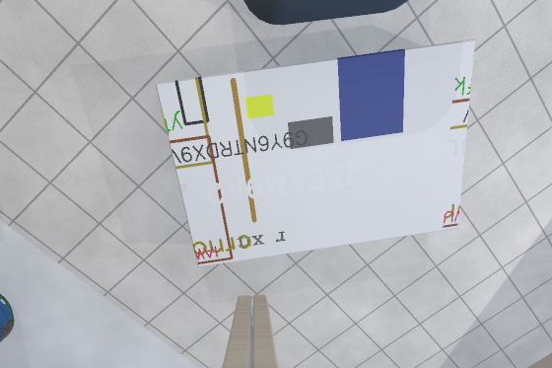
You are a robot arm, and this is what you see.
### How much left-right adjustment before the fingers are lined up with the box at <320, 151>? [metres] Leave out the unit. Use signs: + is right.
+0.036

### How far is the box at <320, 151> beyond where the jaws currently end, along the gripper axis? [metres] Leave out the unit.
0.046

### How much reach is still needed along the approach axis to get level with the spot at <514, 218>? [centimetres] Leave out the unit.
8.6

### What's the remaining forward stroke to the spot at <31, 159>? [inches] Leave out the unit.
2.6

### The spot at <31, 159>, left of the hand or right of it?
left

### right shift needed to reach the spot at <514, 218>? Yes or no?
Yes.

